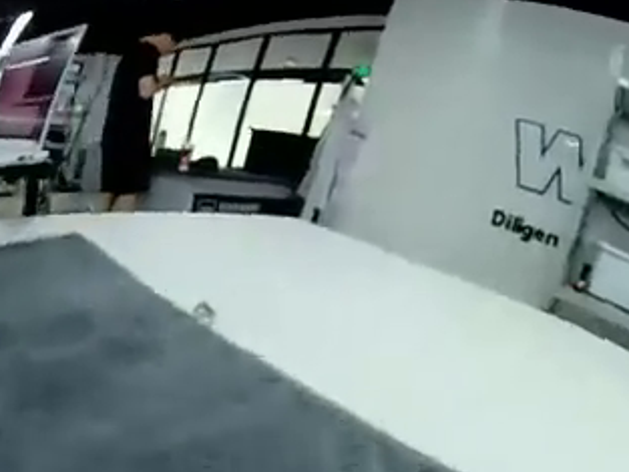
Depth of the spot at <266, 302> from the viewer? I'd say 50 centimetres.
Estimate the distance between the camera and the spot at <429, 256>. Roughly 292 centimetres from the viewpoint.
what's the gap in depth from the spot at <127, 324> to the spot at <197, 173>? 228 centimetres more distance.
